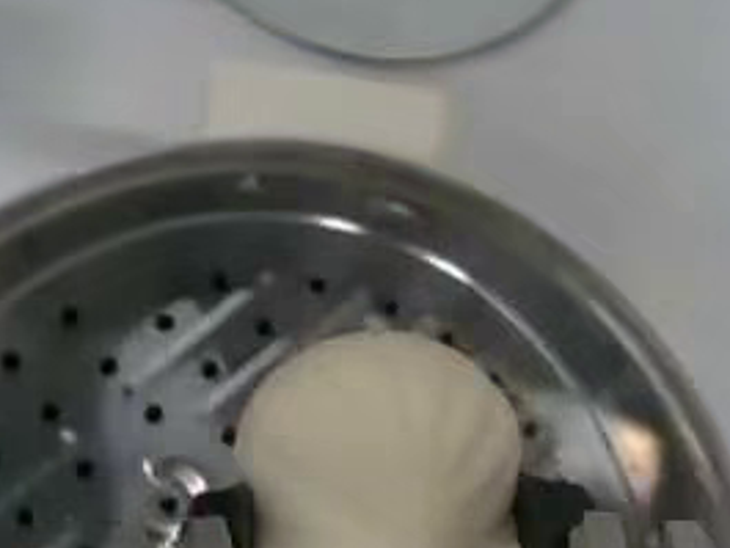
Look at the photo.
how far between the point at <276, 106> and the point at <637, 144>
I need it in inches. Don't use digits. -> Eight inches
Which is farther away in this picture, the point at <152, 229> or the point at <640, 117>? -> The point at <640, 117>
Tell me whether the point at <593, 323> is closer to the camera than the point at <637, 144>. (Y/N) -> Y
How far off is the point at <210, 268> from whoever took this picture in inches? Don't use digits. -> Thirteen inches
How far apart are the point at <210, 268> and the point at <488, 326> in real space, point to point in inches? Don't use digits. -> Four inches
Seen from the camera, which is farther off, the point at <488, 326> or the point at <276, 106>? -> The point at <276, 106>
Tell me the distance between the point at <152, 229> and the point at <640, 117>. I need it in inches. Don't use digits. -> Thirteen inches
